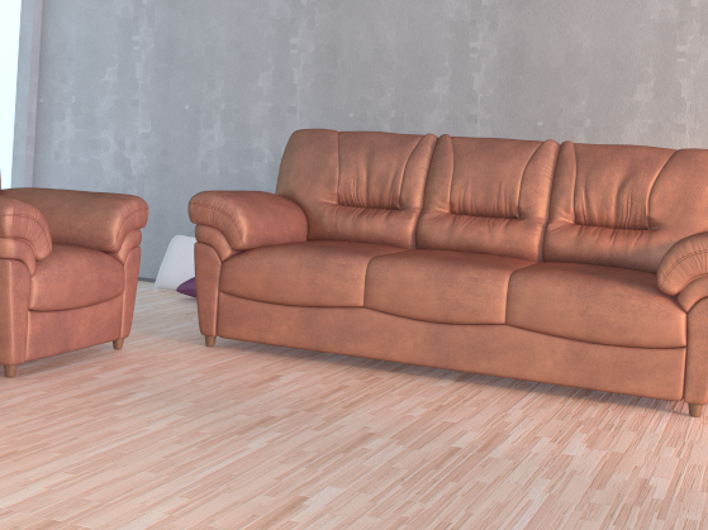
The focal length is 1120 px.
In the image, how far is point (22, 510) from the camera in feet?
8.27

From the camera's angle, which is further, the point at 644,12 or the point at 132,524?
the point at 644,12

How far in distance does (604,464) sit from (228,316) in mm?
1847

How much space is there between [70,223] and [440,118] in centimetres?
240

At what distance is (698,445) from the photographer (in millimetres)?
3644

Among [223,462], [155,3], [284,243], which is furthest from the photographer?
[155,3]

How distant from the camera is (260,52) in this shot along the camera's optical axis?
6.42m

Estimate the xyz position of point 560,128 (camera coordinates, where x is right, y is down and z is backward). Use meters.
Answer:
(1.07, -0.71, -5.86)

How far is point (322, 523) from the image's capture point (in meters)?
2.61

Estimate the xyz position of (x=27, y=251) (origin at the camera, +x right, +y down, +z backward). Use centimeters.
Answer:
(-112, -5, -380)

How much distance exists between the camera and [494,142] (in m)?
5.06

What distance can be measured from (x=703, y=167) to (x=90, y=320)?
101 inches

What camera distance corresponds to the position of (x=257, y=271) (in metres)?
4.57

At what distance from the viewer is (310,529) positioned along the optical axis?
8.39 ft

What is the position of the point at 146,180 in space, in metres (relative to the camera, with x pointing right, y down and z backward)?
(-1.26, -0.51, -6.74)

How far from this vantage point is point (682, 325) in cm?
402

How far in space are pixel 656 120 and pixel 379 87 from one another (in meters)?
1.48

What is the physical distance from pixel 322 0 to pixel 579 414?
3.19m

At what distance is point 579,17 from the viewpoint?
578 cm

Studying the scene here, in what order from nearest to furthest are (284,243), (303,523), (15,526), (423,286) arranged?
(15,526)
(303,523)
(423,286)
(284,243)

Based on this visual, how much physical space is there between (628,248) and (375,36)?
2174 mm

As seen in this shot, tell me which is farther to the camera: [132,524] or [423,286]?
[423,286]

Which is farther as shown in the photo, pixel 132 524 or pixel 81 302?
pixel 81 302
